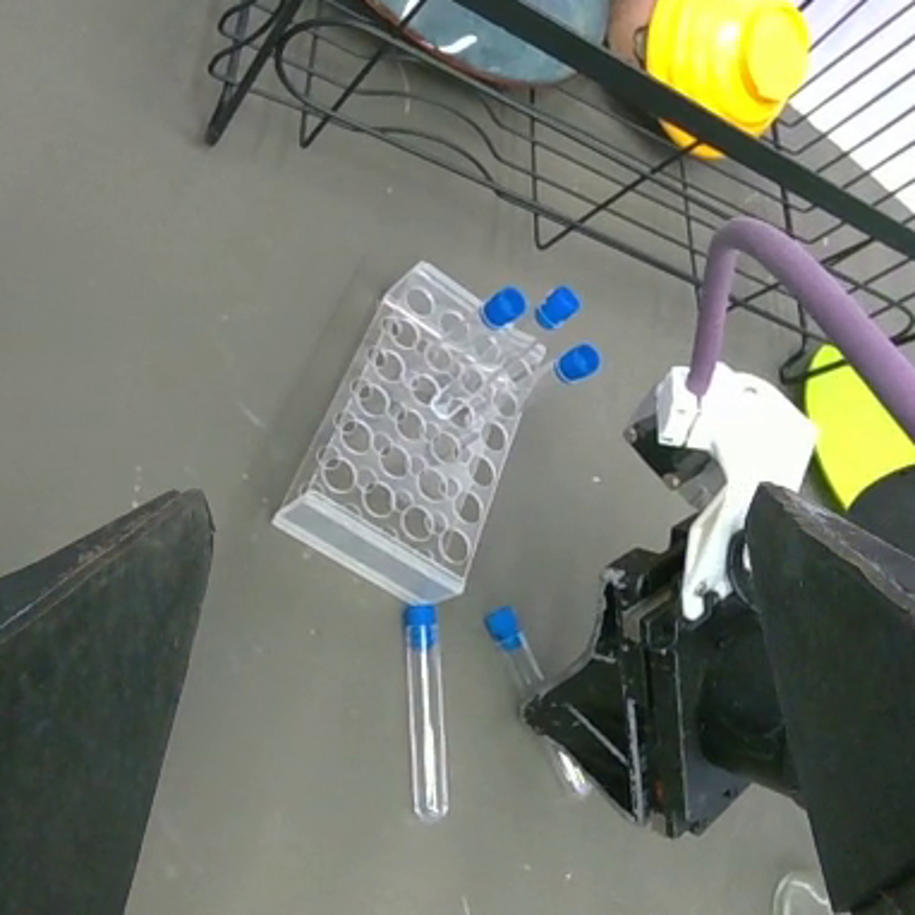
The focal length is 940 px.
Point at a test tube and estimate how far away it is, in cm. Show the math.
Position in the image: (422, 652)
Edge pixels: (421, 607), (431, 820)
Size in pixels = √((431 − 421)² + (820 − 607)²) = 213 px
True size ≈ 8.3 cm
Depth = focal length × true size / size in pixels = 940 × 8.3 / 213 = 36.6 cm
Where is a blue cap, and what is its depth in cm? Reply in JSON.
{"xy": [561, 305], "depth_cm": 38.8}
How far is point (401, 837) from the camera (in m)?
0.36
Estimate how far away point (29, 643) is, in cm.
9.2
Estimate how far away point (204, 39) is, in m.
0.45
